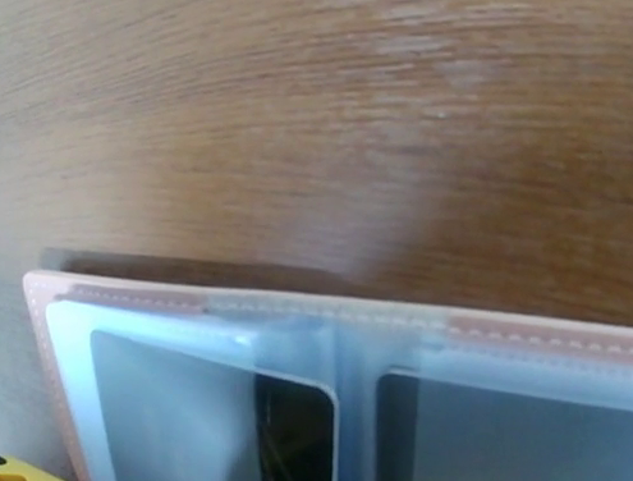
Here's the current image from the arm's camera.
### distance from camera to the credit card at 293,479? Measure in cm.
7.8 centimetres

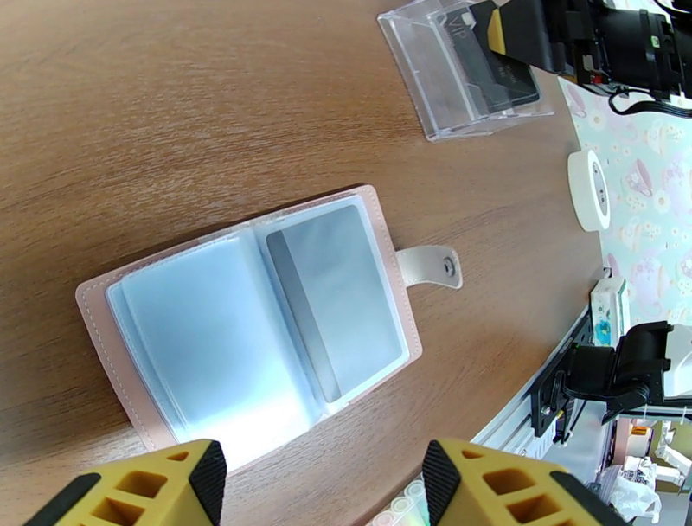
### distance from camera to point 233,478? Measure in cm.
14.8 centimetres

